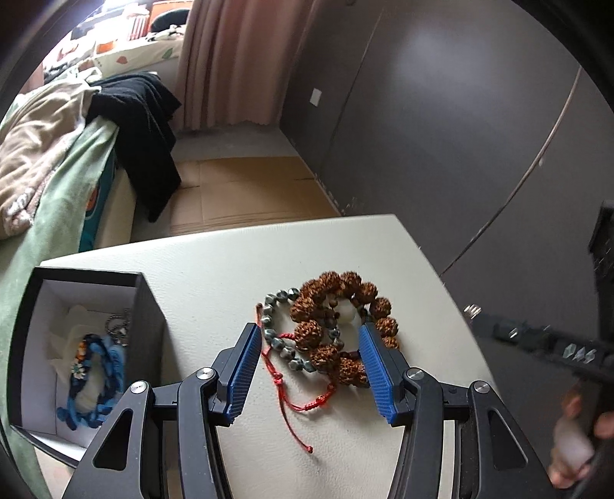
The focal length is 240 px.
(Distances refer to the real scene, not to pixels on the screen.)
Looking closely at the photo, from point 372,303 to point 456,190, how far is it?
51.1 centimetres

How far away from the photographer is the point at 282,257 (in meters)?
0.211

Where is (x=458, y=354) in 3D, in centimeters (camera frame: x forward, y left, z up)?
(19.0, -15.0, -8.8)

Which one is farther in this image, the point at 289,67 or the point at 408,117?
the point at 289,67

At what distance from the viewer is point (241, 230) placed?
21.8cm

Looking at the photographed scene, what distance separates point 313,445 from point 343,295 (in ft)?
0.372

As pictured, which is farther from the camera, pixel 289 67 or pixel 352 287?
pixel 289 67

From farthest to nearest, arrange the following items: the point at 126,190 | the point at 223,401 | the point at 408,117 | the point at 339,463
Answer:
the point at 408,117
the point at 126,190
the point at 339,463
the point at 223,401

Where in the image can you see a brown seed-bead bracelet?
(347, 288)

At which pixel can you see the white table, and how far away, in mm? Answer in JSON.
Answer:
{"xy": [215, 261], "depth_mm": 190}

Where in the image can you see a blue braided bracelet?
(114, 361)

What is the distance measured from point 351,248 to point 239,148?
118.7 cm

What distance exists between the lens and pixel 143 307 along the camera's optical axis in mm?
105

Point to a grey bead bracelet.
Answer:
[276,299]

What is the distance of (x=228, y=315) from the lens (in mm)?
167

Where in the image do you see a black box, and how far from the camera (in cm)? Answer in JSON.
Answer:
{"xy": [147, 307], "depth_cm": 11.2}

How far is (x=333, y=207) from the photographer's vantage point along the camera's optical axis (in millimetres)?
1010

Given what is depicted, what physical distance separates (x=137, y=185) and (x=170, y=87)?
80.3 centimetres

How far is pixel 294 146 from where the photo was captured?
1.267 m

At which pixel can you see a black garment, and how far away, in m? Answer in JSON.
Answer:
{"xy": [150, 127], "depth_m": 0.514}

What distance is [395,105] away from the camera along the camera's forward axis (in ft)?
1.965

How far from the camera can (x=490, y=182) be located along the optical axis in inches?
16.06

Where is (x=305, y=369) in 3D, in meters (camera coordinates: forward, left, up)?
(0.150, 0.002, -0.069)
